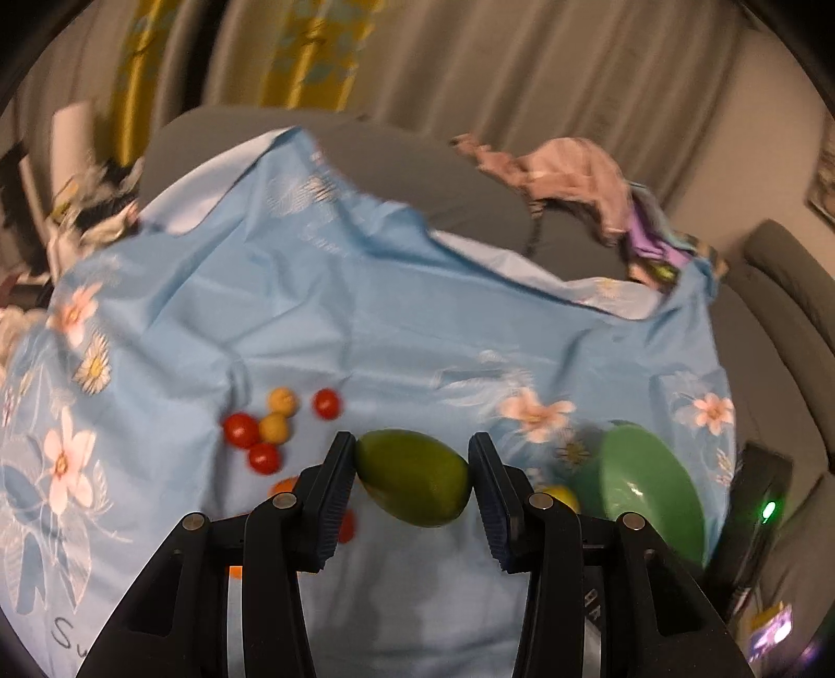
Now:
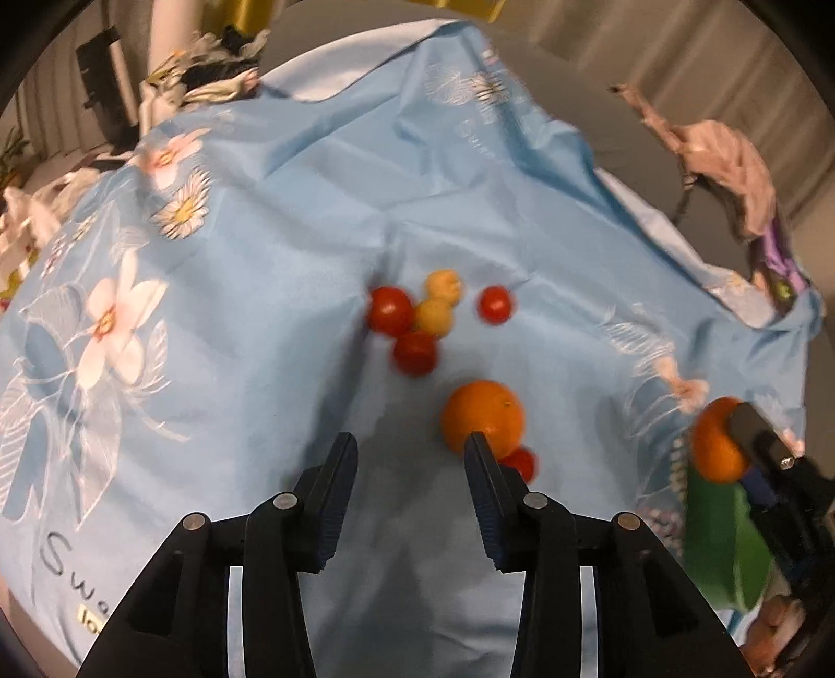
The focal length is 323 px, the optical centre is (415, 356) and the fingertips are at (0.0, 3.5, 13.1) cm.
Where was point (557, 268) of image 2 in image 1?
[389, 351]
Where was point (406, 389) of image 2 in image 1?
[264, 484]
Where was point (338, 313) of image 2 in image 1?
[204, 443]
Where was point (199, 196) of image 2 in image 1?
[103, 355]
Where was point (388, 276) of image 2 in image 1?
[238, 403]
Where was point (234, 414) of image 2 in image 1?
[156, 520]
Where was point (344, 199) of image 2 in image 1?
[199, 347]
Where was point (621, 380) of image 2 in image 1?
[465, 431]
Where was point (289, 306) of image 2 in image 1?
[173, 443]
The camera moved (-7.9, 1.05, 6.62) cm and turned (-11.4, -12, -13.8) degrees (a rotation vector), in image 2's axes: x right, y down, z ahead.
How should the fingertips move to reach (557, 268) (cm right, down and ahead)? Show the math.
Same point in image 1: (389, 351)
Lens distortion: too large to triangulate
Estimated depth ~ 26.5 cm
Right of the camera ~ 12.9 cm
Down from the camera ~ -8.0 cm
Offset = (right, down, depth) - fingertips = (12.9, -8.0, 26.5) - (0.0, 3.5, 13.1) = (12.9, -11.5, 13.4) cm
Between the fingers? no
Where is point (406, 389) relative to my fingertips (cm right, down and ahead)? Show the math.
Same point in image 1: (264, 484)
Lens distortion: too large to triangulate
Estimated depth ~ 18.7 cm
Right of the camera = (x - centre x) * depth / focal length = (406 - 415) * 18.7 / 323 = -0.5 cm
Down from the camera = (y - centre y) * depth / focal length = (389 - 356) * 18.7 / 323 = 1.9 cm
Offset = (right, down, depth) - fingertips = (-0.5, 1.9, 18.7) - (0.0, 3.5, 13.1) = (-0.5, -1.6, 5.6) cm
Between the fingers? no
